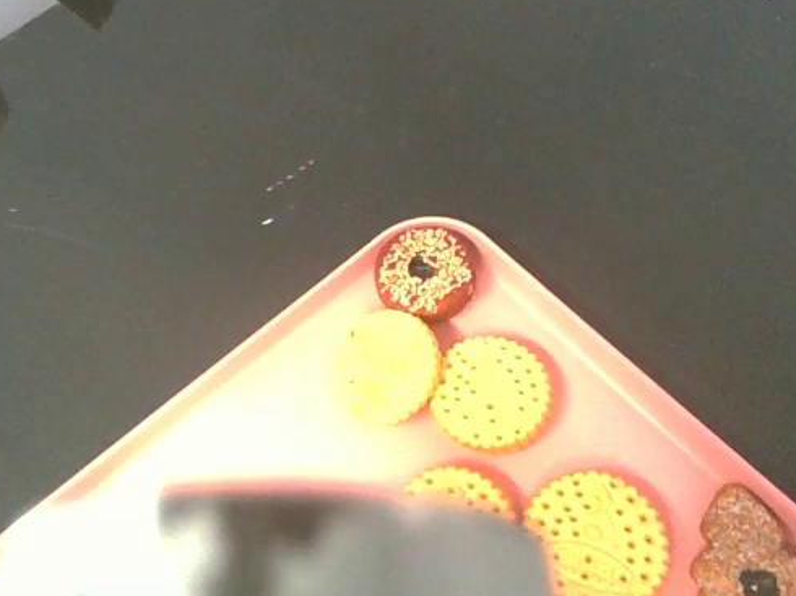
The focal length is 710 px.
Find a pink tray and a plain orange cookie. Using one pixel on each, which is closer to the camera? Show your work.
Pink tray: at (254, 424), depth ≈ 30.3 cm
Plain orange cookie: at (450, 483), depth ≈ 26.0 cm
Compare the depths: 26.0 < 30.3
Closer: plain orange cookie
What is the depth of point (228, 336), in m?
0.334
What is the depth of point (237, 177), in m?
0.386
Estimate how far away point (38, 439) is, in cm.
32.8
